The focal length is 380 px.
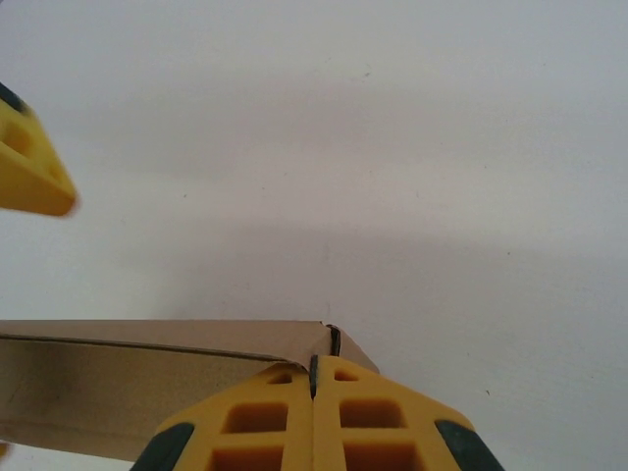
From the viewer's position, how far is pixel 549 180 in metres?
0.216

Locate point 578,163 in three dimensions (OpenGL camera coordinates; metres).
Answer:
(0.149, 0.041, -0.215)

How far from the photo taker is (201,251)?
0.257 m

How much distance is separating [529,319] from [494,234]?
0.048 m

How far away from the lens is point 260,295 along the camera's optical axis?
231mm

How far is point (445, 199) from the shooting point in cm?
22.7

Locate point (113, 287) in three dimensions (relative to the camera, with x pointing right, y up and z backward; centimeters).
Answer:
(-14.0, -3.6, -26.3)

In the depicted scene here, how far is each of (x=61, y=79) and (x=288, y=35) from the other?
0.254 metres

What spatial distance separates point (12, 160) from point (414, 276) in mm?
180

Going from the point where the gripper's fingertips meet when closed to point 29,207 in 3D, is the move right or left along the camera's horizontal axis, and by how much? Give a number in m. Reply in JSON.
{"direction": "left", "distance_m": 0.086}

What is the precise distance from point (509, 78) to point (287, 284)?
19.9 cm

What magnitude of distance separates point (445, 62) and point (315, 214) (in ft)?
0.484

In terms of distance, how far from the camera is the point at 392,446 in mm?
59

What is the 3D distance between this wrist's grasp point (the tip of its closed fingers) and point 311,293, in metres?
0.130

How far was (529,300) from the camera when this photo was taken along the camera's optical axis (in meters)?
0.191

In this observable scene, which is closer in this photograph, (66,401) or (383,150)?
(66,401)

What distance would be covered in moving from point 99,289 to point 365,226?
0.189 m

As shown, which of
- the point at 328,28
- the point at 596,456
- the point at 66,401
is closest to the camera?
the point at 66,401

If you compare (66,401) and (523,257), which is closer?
(66,401)

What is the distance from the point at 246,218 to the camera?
0.849 ft

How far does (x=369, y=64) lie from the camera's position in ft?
0.957

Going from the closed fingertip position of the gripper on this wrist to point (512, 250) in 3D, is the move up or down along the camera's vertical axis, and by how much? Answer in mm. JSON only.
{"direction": "up", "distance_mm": 27}

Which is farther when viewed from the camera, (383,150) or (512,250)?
(383,150)

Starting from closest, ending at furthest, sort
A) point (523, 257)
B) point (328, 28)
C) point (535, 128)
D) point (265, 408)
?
point (265, 408), point (523, 257), point (535, 128), point (328, 28)

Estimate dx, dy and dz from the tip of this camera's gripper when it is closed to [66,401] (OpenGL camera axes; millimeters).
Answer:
(-83, -20, -32)

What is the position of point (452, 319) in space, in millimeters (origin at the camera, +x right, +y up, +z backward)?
(71, -44, -197)

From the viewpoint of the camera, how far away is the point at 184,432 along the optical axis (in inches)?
2.41
